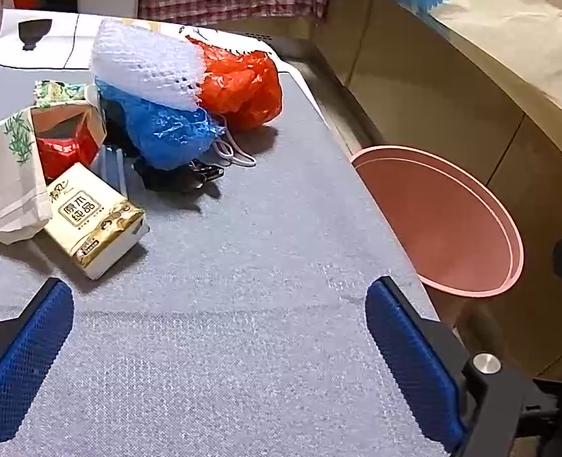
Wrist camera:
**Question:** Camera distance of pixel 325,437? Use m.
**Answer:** It's 0.201 m away.

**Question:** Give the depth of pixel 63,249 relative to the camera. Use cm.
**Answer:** About 22.2 cm from the camera.

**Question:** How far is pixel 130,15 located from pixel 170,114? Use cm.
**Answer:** ~92.8 cm

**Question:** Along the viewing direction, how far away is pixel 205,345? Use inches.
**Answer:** Depth: 8.9 in.

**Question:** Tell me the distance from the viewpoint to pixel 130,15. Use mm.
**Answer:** Estimated at 959 mm.

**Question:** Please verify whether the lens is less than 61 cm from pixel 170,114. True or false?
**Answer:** true

